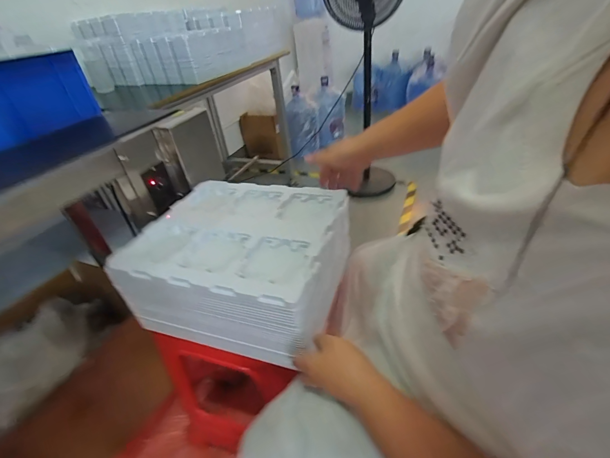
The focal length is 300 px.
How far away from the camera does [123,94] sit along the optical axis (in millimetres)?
1191

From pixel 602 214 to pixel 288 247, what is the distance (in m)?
0.366

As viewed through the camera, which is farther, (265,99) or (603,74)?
(265,99)

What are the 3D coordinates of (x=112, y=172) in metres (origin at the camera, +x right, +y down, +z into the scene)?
(-0.327, -0.095, 0.517)

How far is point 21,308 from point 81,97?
1.762 ft

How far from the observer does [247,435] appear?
1.318 ft

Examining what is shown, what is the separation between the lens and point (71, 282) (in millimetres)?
826

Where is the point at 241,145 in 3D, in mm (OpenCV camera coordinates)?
(-469, -614, 2246)

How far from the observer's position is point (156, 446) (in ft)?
2.641

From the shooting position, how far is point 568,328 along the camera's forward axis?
0.124 m

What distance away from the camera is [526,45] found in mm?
178

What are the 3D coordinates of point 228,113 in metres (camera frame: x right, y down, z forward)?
(-0.528, -0.788, 2.084)

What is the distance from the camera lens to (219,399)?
0.894 metres

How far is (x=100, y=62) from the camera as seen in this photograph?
109.4 centimetres

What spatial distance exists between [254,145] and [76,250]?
4.882ft

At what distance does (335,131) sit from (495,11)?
2213 millimetres

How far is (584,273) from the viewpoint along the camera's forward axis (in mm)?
128

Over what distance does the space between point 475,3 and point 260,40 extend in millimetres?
1370

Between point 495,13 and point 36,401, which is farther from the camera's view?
point 36,401

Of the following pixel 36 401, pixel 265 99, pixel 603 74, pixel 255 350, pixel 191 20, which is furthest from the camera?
pixel 265 99

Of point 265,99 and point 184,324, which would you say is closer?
point 184,324

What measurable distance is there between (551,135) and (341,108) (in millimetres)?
2216

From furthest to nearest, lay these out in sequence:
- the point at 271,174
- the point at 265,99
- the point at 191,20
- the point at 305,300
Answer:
the point at 265,99
the point at 271,174
the point at 191,20
the point at 305,300
